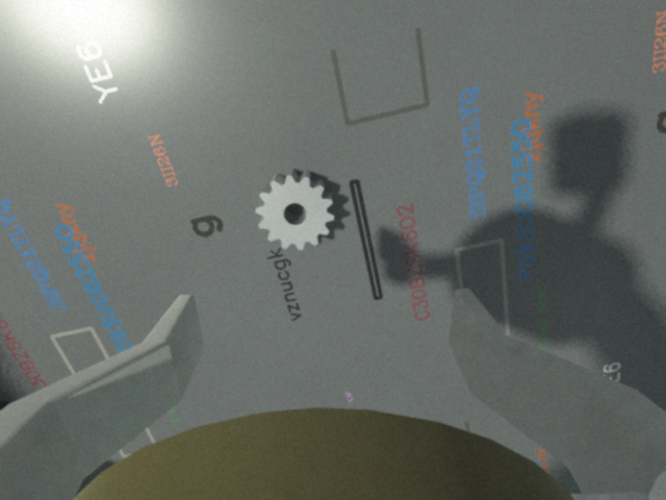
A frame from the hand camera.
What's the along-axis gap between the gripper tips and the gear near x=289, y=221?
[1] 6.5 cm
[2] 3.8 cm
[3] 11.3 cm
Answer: [3]
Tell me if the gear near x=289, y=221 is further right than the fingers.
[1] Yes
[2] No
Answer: [2]
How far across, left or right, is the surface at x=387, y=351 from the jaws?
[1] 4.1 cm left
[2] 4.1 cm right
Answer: [2]
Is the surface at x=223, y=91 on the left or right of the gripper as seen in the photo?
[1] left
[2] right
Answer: [1]
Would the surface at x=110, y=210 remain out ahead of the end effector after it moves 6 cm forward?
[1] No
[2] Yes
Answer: [2]
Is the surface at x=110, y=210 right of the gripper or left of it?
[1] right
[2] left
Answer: [2]
